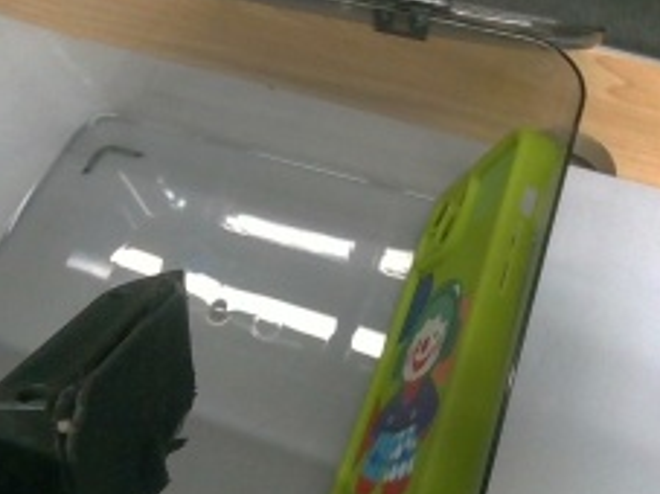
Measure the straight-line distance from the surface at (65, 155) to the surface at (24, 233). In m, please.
Roughly 0.045 meters.
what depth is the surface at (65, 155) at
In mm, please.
It's 315 millimeters away.
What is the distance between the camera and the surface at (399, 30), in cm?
Roughly 21.2 centimeters.
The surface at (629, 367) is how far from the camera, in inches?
Depth: 9.4 inches.
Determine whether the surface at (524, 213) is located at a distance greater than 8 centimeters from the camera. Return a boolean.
true
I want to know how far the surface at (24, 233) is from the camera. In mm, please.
I'd say 294 millimeters.
